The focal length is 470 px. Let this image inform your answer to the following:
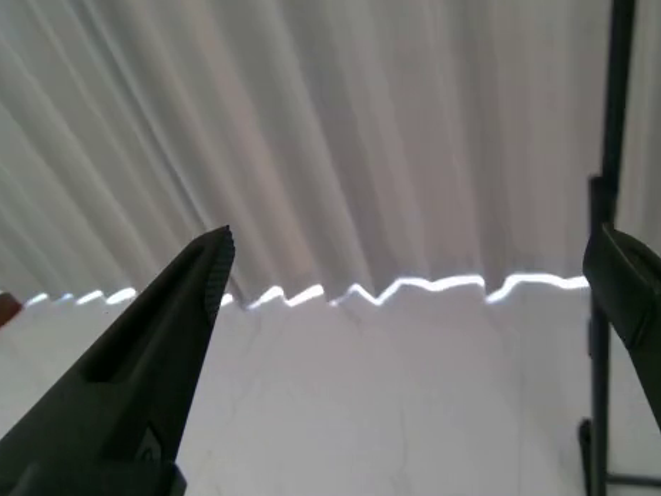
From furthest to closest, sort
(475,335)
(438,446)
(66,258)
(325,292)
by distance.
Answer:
(66,258) → (325,292) → (475,335) → (438,446)

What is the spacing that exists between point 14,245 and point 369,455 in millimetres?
1813

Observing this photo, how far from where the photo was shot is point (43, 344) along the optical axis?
1988 mm

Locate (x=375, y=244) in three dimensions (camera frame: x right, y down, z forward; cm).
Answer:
(15.2, -1.1, 152.1)

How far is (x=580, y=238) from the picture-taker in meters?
1.270

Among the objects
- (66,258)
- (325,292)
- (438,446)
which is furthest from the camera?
(66,258)

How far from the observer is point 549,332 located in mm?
1248

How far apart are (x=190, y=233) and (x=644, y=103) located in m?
1.408

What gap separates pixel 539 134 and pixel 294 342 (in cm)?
98.5

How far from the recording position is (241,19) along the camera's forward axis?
3.893 feet

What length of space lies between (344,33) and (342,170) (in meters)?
0.375

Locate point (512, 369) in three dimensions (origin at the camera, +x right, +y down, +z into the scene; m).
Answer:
(0.488, 0.327, 1.198)

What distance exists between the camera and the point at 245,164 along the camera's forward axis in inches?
57.70

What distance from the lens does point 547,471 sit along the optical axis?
958 millimetres

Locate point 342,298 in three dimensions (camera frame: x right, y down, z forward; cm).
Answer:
(4.8, 18.1, 165.5)

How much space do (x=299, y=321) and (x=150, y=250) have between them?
26.16 inches

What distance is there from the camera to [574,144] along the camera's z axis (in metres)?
1.138

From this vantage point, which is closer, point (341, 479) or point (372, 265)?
point (341, 479)

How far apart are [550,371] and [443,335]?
0.323 metres

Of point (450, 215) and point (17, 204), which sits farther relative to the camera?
point (17, 204)

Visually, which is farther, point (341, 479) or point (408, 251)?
point (408, 251)

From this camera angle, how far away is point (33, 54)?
1.474m

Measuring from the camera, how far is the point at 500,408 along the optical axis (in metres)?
1.118
